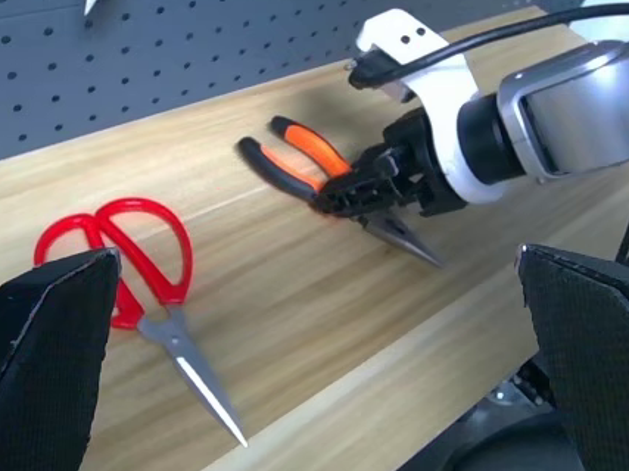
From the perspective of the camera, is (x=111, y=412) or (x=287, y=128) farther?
(x=287, y=128)

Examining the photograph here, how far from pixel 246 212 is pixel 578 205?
0.884 ft

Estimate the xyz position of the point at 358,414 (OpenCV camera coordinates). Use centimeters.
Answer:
(2.3, 9.7, 31.8)

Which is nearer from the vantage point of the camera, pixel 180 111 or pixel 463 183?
pixel 463 183

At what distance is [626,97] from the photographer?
266 millimetres

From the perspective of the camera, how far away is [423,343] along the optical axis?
1.171ft

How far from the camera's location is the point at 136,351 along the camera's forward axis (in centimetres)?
30.3

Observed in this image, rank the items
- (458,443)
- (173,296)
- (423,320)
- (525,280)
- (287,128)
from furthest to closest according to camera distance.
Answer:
(458,443) → (287,128) → (423,320) → (173,296) → (525,280)

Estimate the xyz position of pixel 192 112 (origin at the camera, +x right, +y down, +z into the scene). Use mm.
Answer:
(-94, -93, 432)

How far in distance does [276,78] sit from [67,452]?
1.431 ft

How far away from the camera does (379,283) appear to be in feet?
1.234

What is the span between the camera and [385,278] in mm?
379

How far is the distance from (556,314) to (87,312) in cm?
7.4

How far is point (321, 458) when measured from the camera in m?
0.297

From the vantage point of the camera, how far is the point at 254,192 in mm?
396

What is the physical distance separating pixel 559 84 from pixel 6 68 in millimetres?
297

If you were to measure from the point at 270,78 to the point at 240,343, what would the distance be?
0.246 m

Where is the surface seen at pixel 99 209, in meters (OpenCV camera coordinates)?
(-0.133, -0.015, 0.347)

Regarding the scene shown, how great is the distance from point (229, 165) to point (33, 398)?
34.7cm

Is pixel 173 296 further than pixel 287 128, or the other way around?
pixel 287 128

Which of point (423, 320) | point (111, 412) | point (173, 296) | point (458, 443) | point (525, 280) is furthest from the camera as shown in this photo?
point (458, 443)

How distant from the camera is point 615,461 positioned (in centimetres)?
8.0

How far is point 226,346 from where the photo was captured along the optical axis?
31.9 cm
